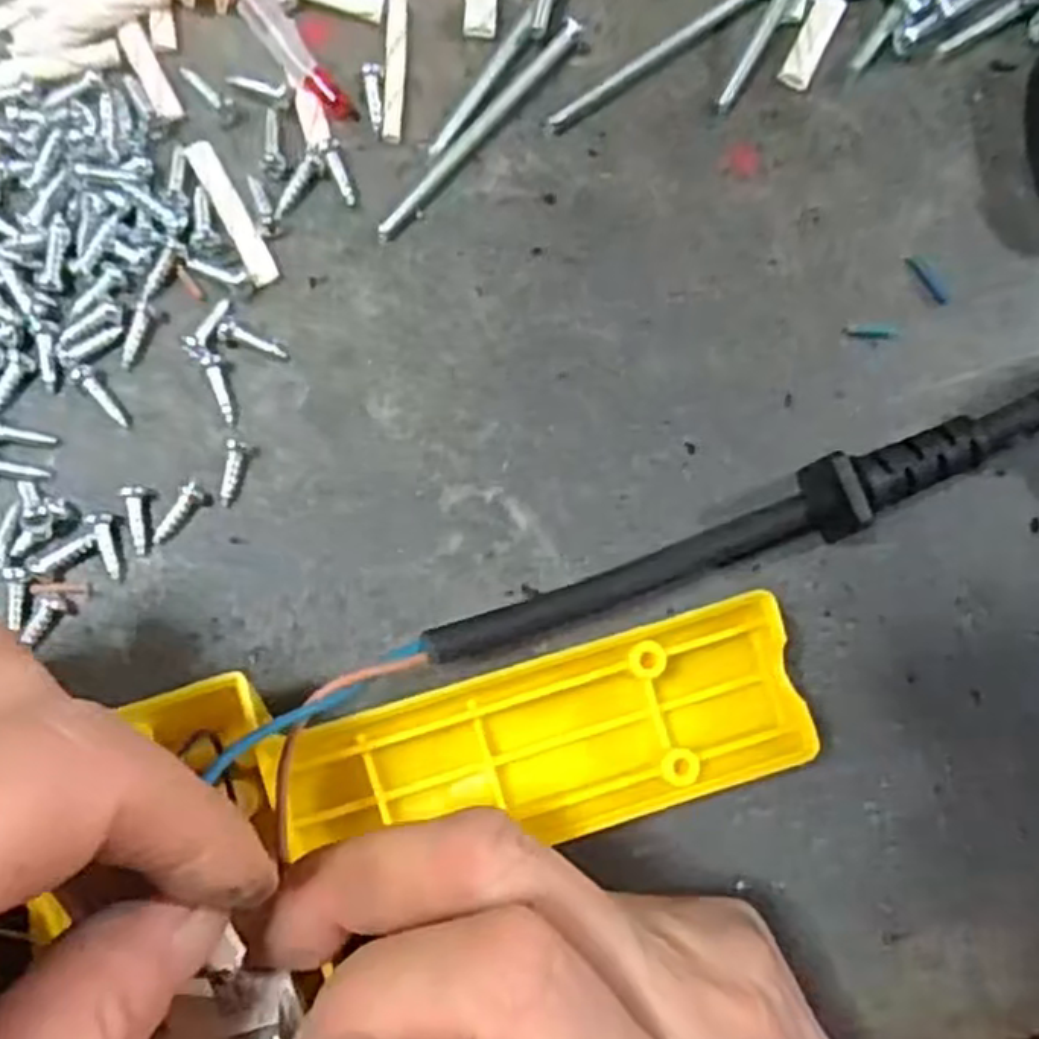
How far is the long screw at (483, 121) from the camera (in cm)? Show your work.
Edge pixels: (579, 25), (378, 238)
Real span ≈ 6.2 cm
Apparent span = √((579 - 378)² + (238 - 25)²) = 293 px
Focal length ≈ 990 px
Depth = focal length × real span / apparent span = 990 × 6.2 / 293 = 20.9 cm
